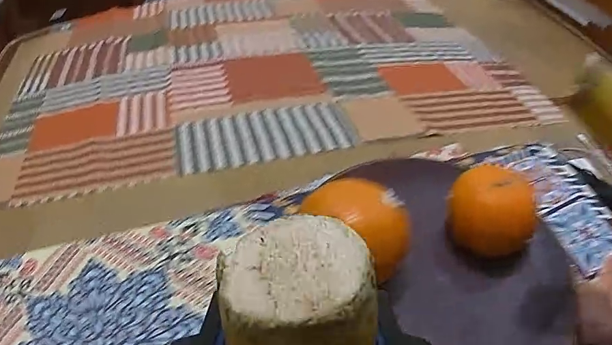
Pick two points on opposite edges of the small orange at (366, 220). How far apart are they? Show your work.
Real span: about 6.1 cm
Opposite edges: (324, 183), (405, 254)
Span in pixels = sqrt((405 - 324)^2 + (254 - 183)^2) = 108 px
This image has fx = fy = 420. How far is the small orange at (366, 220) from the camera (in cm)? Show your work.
Distance from the camera = focal length * real span / span in pixels = 420 * 6.1 / 108 = 23.7 cm
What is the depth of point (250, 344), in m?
0.081
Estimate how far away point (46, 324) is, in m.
0.235
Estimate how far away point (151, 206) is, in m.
0.560
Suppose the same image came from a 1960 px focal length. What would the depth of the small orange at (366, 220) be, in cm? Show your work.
Distance from the camera = focal length * real span / span in pixels = 1960 * 6.1 / 108 = 110.7 cm
